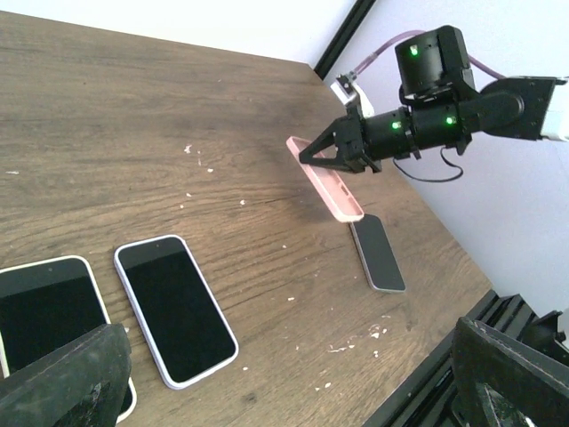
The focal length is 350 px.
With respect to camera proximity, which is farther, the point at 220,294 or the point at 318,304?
the point at 318,304

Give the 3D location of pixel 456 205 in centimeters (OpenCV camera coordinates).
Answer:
(37.9, -2.4, 77.9)

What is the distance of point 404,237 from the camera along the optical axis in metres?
0.644

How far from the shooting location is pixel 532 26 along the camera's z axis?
2.080 ft

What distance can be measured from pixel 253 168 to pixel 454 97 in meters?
0.297

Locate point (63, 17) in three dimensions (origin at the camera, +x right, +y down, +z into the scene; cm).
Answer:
(-35.1, -31.1, 53.8)

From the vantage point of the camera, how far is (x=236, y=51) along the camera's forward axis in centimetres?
77.1

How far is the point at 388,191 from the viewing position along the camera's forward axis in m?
0.722

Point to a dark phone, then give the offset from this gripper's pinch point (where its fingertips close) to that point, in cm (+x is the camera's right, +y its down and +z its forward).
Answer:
(377, 253), offset (14.3, 2.5, 46.5)

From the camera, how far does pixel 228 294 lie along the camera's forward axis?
390 millimetres

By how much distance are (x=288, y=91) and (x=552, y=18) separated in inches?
19.76

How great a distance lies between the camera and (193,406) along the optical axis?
0.305 metres

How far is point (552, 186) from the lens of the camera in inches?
25.64

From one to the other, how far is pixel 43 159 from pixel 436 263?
2.042 feet

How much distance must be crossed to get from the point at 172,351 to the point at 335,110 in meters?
0.681

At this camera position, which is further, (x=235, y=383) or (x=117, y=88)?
(x=117, y=88)

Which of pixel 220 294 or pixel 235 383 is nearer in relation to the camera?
pixel 235 383

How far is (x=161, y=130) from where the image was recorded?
1.637ft
